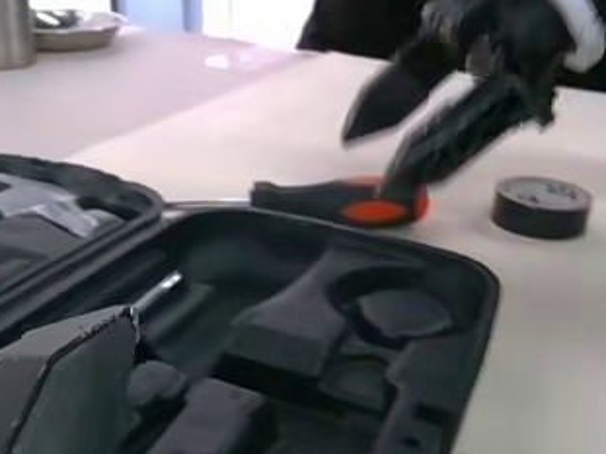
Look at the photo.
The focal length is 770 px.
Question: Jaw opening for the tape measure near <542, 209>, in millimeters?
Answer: Something like 48 mm.

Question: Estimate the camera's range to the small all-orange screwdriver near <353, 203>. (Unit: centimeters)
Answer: About 37.7 cm from the camera.

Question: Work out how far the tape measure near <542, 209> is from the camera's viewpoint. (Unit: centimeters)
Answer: 38.4 cm from the camera.

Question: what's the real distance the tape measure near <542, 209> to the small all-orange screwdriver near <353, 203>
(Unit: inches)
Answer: Roughly 3.7 in in a straight line.

